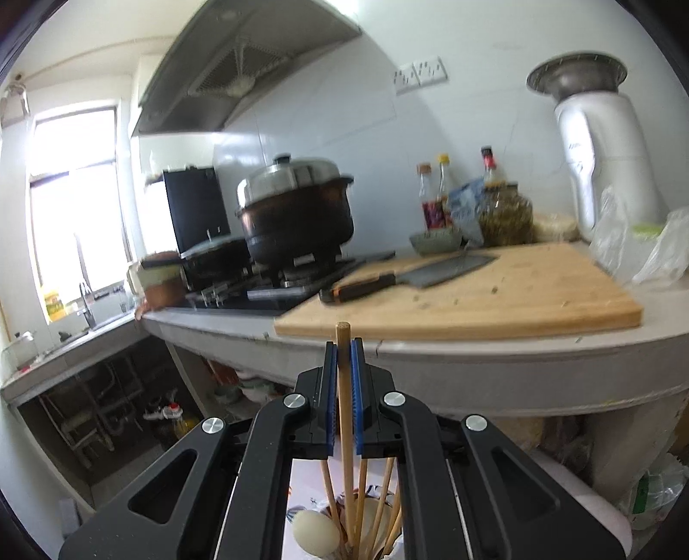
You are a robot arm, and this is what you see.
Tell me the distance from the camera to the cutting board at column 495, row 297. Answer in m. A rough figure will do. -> 0.25
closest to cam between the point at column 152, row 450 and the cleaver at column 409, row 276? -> cleaver at column 409, row 276
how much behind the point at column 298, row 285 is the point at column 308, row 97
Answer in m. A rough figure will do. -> 0.22
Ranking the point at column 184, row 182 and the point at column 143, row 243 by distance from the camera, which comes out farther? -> point at column 143, row 243
